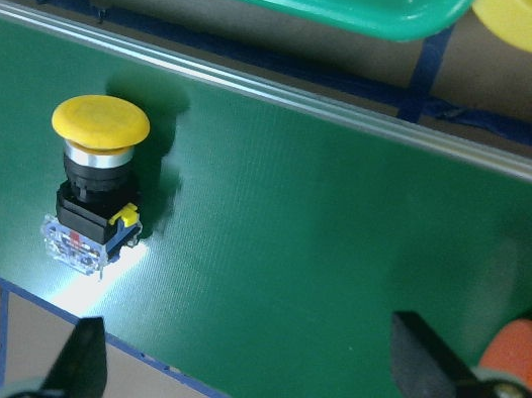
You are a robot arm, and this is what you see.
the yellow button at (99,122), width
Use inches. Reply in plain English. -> The estimated width of the yellow button at (99,122) is 1.6 inches.
